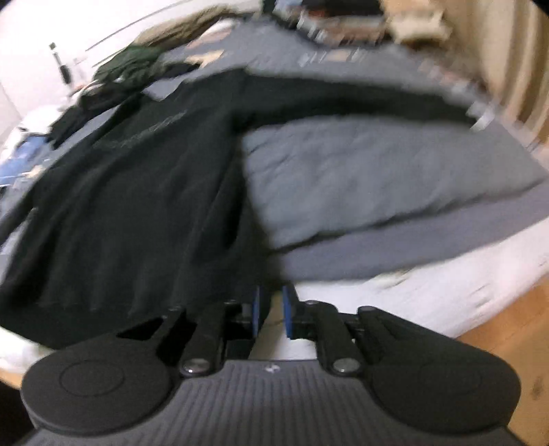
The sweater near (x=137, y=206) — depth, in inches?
12.1
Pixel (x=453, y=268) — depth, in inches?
8.7
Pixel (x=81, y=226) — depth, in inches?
12.7
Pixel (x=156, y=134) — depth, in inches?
16.3
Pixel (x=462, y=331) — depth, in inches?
7.4
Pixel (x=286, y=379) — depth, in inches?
2.1
